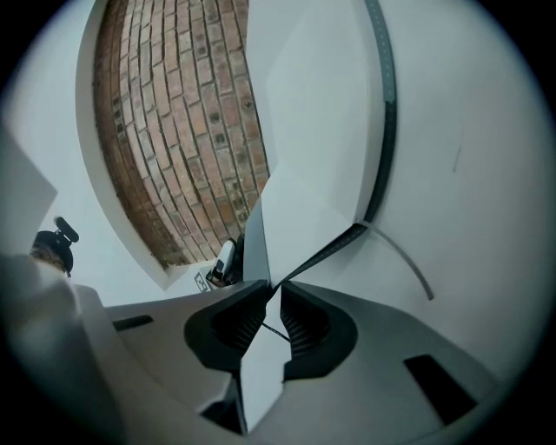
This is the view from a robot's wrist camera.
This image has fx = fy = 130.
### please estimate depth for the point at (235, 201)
0.524 m.

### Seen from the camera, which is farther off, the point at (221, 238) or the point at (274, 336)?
The point at (221, 238).

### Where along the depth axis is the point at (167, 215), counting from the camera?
0.490 m.

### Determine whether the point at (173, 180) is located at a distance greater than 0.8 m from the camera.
No.

